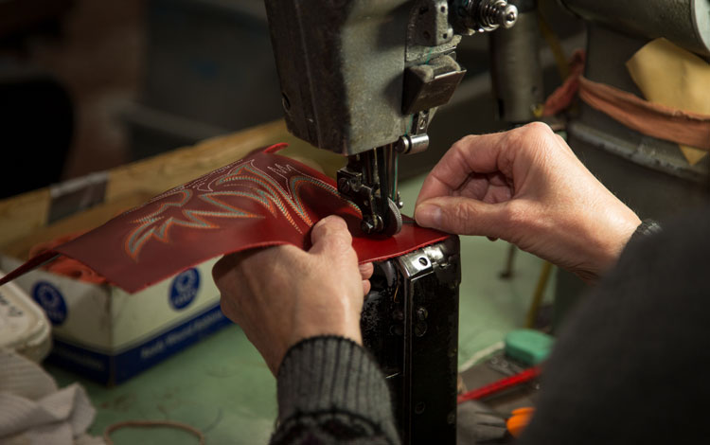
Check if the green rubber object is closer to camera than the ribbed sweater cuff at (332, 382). Nope
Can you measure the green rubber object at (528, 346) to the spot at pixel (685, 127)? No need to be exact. 26 cm
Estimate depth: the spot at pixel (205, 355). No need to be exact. 130 cm
